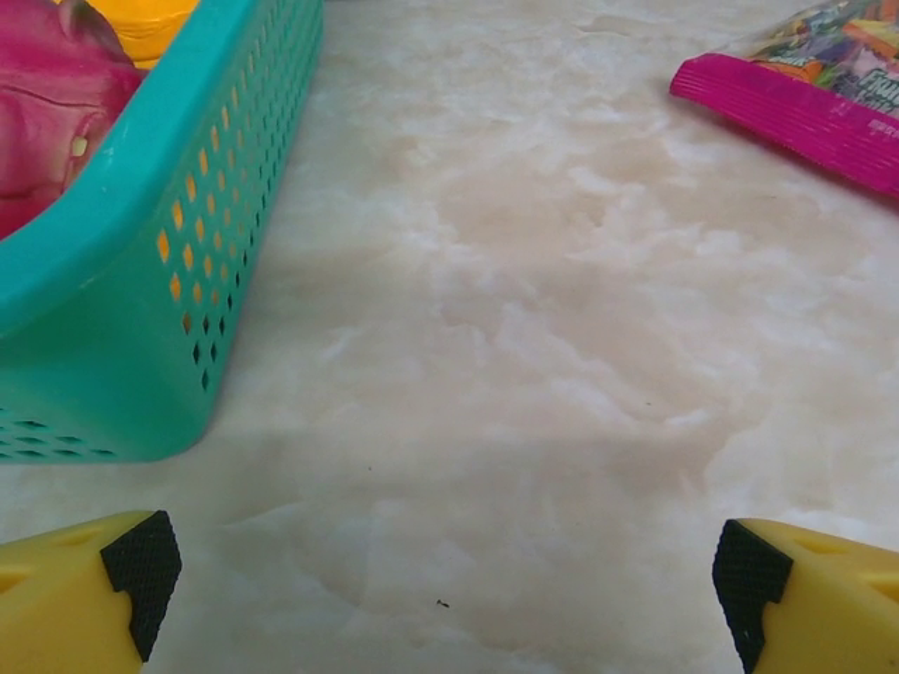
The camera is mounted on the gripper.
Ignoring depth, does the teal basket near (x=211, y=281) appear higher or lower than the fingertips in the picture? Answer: higher
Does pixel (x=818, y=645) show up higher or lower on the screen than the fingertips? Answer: lower
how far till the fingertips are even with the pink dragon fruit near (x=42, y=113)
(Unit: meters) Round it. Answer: 0.11
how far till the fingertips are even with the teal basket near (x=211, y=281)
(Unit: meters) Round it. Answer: 0.09
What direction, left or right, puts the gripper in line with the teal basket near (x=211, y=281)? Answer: left
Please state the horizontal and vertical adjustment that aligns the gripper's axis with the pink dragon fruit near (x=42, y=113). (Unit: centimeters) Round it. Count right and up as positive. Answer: [-12, 6]
